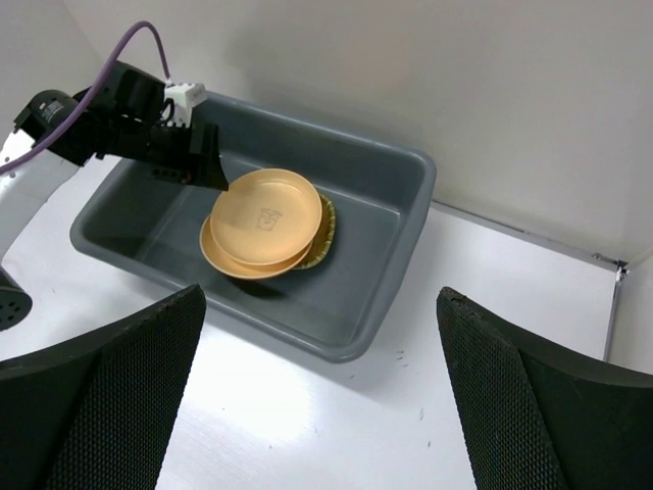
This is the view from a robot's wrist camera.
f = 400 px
- the bin located at (352, 291) observed depth: 700 mm
- the bin located at (352, 291) distance from pixel (420, 420): 230 mm
- spatial distance pixel (60, 61) to pixel (256, 469): 897 mm
- camera range gap pixel (357, 455) over pixel (594, 45): 135 mm
- viewer distance to pixel (422, 442): 589 mm
- pixel (311, 349) depth from viewpoint: 519 mm
- pixel (420, 420) range from camera: 603 mm
- pixel (60, 61) z distance from camera: 845 mm
